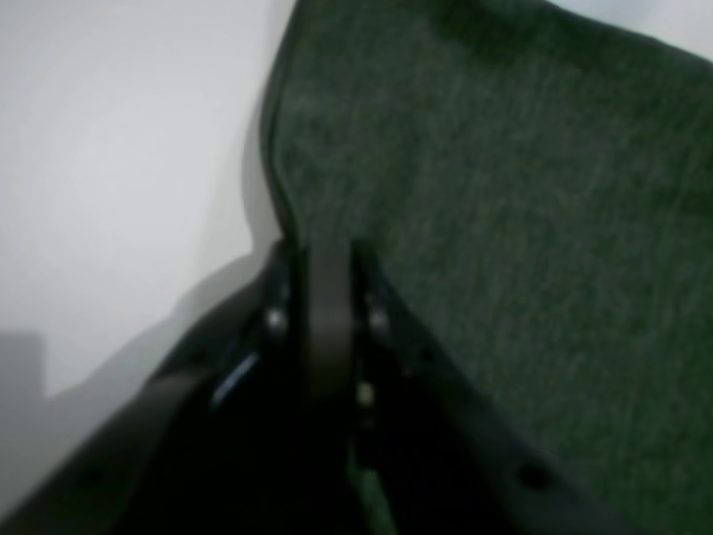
1. Point 603,414 closer than 6 cm to the lens? (Y/N)
N
2. i need the depth for point 238,200
Tell me briefly.
11.9 cm, roughly.
3. Estimate the camera's range to point 375,151. Answer in a sentence.
Point 375,151 sits about 11.9 cm away.
4. please estimate depth for point 222,31
Tell me briefly.
12.4 cm, roughly.
5. Give an estimate of the distance between point 222,31 and point 356,237. Tell me briefly.
5.7 cm or so.
6. What is the distance between the camera and point 623,439? Tell me briefly.
Depth: 12.6 cm.
7. Is point 381,93 less than 20 cm away from where the picture was taken? (Y/N)
Y
8. Tell me if point 356,237 is nearer to the camera than 22 cm. (Y/N)
Y
